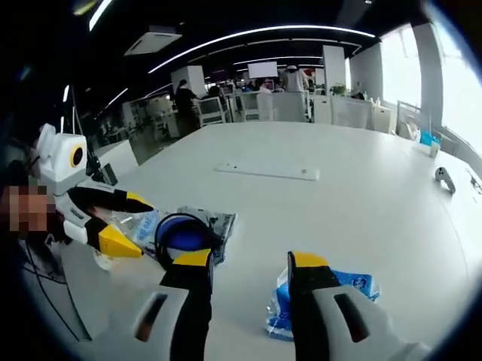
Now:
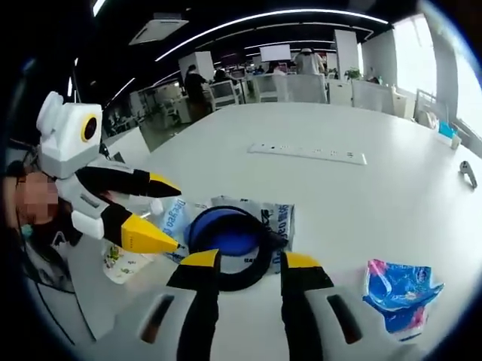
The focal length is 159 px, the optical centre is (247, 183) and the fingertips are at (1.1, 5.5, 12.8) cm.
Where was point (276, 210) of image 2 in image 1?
[222, 218]
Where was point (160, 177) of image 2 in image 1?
[136, 195]
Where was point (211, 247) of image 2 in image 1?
[171, 243]
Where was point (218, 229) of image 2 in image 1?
[176, 231]
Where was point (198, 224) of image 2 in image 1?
[161, 228]
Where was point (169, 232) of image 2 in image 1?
[144, 232]
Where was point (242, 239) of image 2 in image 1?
[193, 239]
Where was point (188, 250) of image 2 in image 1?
[155, 249]
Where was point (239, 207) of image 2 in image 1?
[193, 215]
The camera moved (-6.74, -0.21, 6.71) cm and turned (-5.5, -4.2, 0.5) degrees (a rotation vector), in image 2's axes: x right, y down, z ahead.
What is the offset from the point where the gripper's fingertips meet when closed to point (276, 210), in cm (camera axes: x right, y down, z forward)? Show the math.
In image 1: (222, 218)
Lens distortion: small
Without the rotation = (222, 218) rotated by (5.5, 4.2, -0.5) degrees = (234, 202)
Disparity in x = 234 - 276 = -42 px
Pixels from centre = 234 - 247 = -13 px
Depth = (focal length · move right - pixels from centre · move ahead) / disparity = (159 · (-6.74) - (-13) · 6.71) / (-42) = (-1071.66 - (-87.23)) / (-42) = -984.43 / (-42) = 23.4 cm
Right of the camera ≈ 4.4 cm
Down from the camera ≈ 4.1 cm
From the fingertips = (right, down, depth) - fingertips = (4.4, 4.1, 23.4) - (1.1, 5.5, 12.8) = (3.3, -1.4, 10.6) cm
Between the fingers? no
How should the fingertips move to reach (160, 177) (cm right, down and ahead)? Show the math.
In image 1: (136, 195)
Lens distortion: too large to triangulate
Depth by eye ≈ 18.3 cm
Right of the camera ≈ -11.2 cm
Down from the camera ≈ -0.8 cm
From the fingertips = (right, down, depth) - fingertips = (-11.2, -0.8, 18.3) - (1.1, 5.5, 12.8) = (-12.3, -6.3, 5.5) cm
Between the fingers? no
